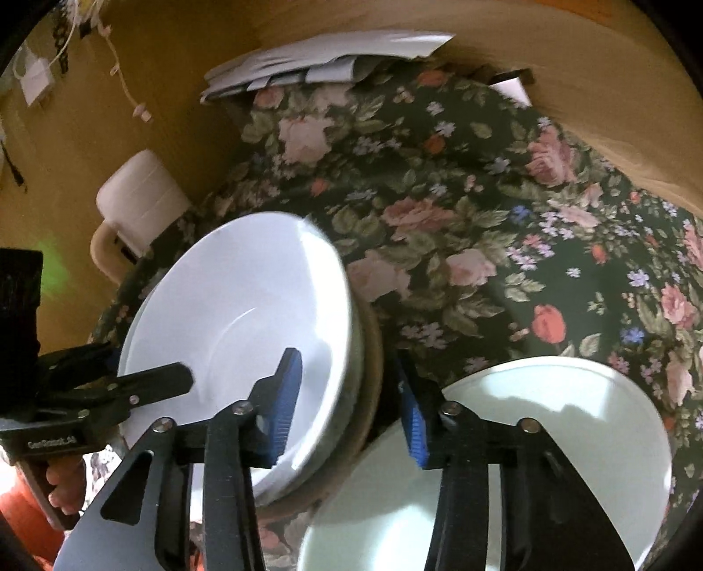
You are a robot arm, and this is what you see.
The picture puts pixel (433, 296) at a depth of 175 mm.
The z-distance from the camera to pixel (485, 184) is 219 mm.
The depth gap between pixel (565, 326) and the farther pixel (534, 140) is 34 mm.
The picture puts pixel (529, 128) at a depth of 161 mm.
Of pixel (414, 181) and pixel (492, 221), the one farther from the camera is pixel (414, 181).
